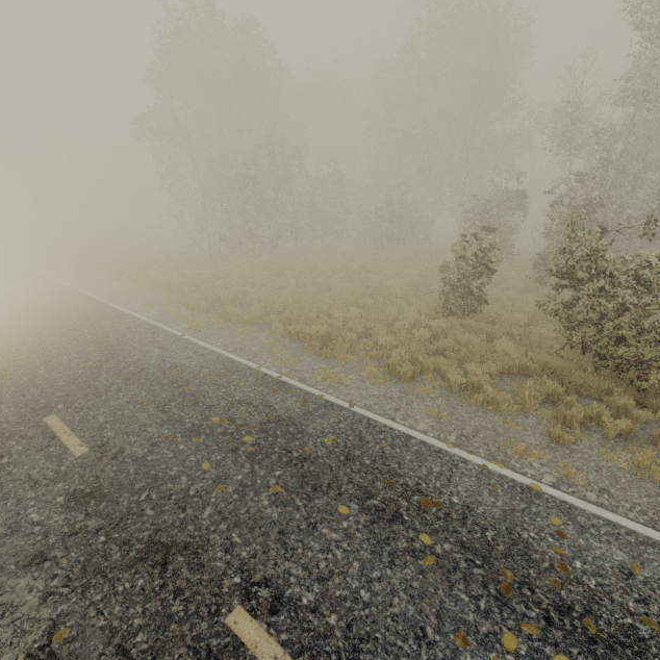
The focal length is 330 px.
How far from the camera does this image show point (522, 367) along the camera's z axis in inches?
330

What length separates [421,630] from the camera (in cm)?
308

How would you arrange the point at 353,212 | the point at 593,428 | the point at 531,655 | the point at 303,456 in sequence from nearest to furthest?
the point at 531,655 → the point at 303,456 → the point at 593,428 → the point at 353,212

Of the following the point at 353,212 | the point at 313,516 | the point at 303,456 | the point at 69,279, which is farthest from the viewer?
the point at 353,212

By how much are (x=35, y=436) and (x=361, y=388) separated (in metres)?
5.83

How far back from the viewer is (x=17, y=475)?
467 cm

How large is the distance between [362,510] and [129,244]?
2597 cm

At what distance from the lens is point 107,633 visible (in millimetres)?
3020

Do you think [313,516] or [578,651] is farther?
[313,516]

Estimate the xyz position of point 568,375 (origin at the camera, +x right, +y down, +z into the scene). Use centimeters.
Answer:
(550, 104, 768)

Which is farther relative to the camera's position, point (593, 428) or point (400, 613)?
point (593, 428)

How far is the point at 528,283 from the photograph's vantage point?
49.5ft

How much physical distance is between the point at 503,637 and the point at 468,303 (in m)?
8.27

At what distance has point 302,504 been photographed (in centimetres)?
430

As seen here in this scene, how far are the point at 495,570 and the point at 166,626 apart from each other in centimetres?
333

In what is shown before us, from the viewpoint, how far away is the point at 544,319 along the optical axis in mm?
11389

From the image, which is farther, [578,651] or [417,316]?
[417,316]

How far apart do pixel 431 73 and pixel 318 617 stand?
96.4 ft

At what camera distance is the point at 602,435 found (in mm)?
6021

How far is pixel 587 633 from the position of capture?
3.09 m

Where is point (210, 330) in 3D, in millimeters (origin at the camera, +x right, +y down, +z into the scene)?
(-3704, 18, 10340)
